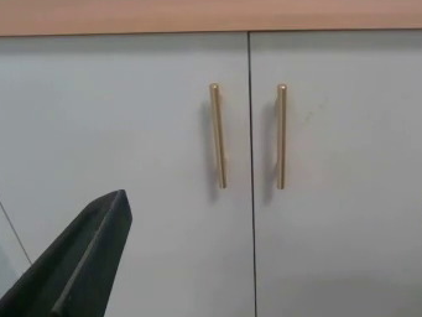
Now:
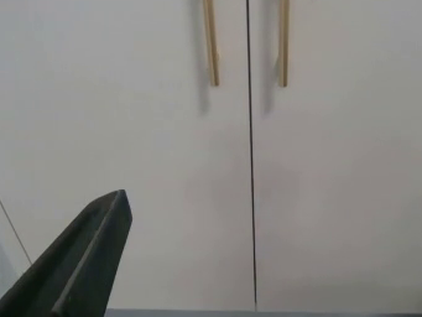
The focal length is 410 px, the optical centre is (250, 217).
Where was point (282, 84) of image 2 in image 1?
[280, 187]
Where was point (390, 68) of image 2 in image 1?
[372, 171]
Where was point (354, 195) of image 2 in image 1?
[343, 264]
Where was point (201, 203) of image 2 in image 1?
[209, 270]
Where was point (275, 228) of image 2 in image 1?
[274, 289]
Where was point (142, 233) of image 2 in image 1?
[157, 292]
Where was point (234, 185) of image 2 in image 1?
[238, 256]
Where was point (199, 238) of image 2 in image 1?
[207, 296]
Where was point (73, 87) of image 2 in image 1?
[101, 182]
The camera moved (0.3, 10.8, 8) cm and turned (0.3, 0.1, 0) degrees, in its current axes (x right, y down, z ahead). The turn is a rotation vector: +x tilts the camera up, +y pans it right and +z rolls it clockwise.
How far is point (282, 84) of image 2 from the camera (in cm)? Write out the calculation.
Match in image 1: (280, 187)
Lens distortion: small
Without the rotation = (280, 187) rotated by (-0.3, -0.1, 0) degrees = (279, 189)
Disparity in y = 189 - 84 = 105 px
Pixels from centre = 189 - 217 = -28 px
Depth = (focal length * move down - pixels from centre * move ahead) / disparity = (410 * 10.8 - (-28) * 8) / 105 = (4428 - (-224)) / 105 = 4652 / 105 = 44.3 cm
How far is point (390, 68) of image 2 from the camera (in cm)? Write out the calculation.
Match in image 1: (372, 171)
Lens distortion: small
Without the rotation = (372, 171) rotated by (-0.3, -0.1, 0) degrees = (371, 173)
Disparity in y = 173 - 68 = 105 px
Pixels from centre = 173 - 217 = -44 px
Depth = (focal length * move down - pixels from centre * move ahead) / disparity = (410 * 10.8 - (-44) * 8) / 105 = (4428 - (-352)) / 105 = 4780 / 105 = 45.5 cm
